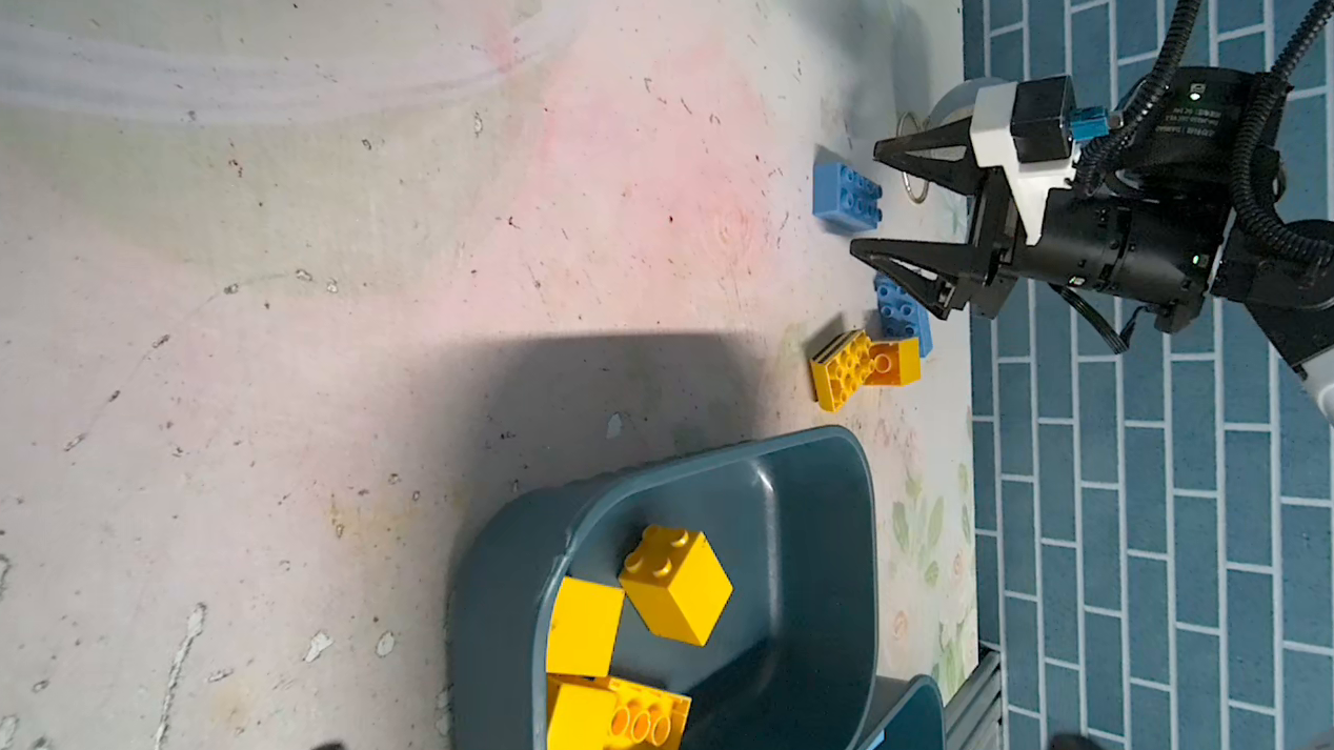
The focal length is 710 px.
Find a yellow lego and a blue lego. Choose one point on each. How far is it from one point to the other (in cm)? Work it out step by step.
Yellow lego: at (676, 585), depth ≈ 31.5 cm
Blue lego: at (845, 190), depth ≈ 49.1 cm
Offset in the image plane ≈ 23.0 cm
Depth offset = 49.1 - 31.5 = 17.6 cm
Straight-line distance = √(offset in the image plane² + depth offset²) = √(23.0² + 17.6²) = 29.0 cm
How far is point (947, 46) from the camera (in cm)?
72.0
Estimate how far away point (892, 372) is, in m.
0.530
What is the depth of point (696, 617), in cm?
32.4
